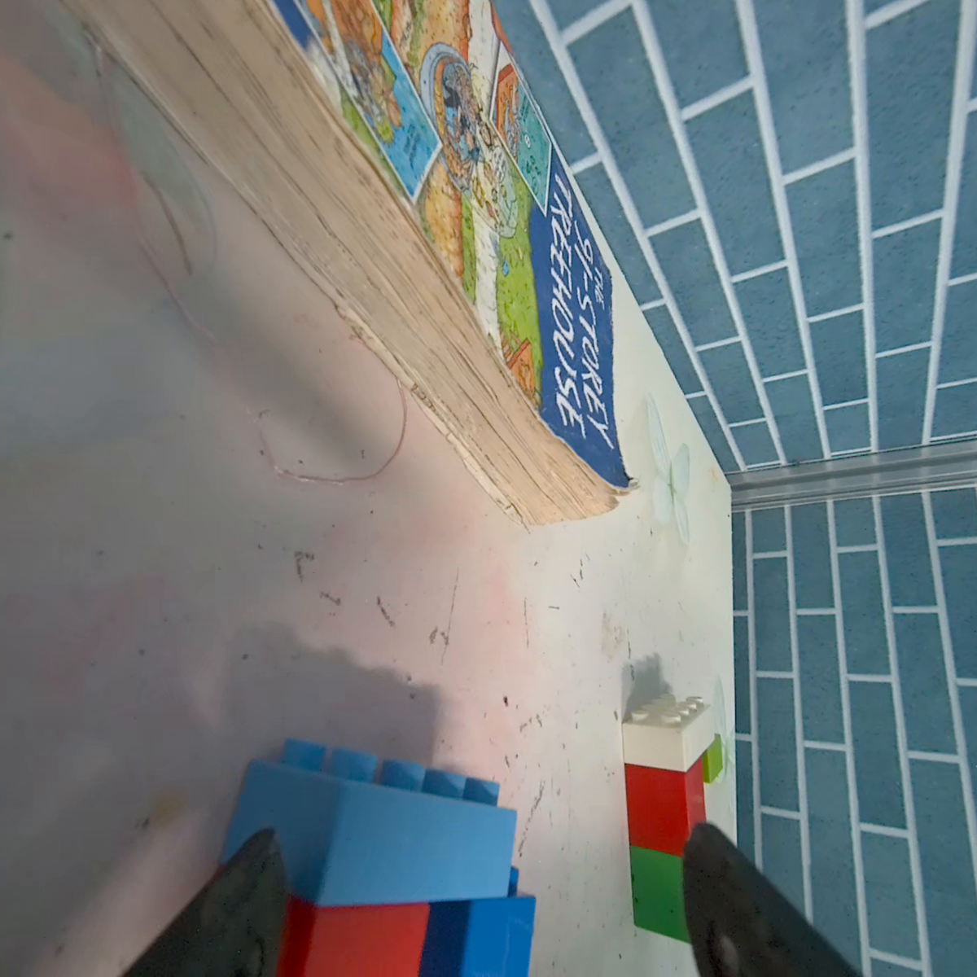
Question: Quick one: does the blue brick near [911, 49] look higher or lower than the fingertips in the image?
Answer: higher

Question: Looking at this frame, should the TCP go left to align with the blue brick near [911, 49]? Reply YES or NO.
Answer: NO

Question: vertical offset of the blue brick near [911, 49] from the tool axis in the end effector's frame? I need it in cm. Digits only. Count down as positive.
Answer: -15.9

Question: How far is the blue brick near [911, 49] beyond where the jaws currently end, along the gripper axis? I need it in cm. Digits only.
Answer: 26.7

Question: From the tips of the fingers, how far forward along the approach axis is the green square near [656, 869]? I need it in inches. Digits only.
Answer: 4.2

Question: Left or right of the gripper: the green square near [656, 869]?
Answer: right

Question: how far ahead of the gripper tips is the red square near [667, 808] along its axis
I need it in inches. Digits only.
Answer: 4.7

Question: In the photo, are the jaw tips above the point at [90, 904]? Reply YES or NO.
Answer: YES

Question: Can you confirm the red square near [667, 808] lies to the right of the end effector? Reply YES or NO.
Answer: YES

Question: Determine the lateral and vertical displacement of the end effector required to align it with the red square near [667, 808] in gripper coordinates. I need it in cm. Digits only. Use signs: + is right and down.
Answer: [9.0, 15.2]

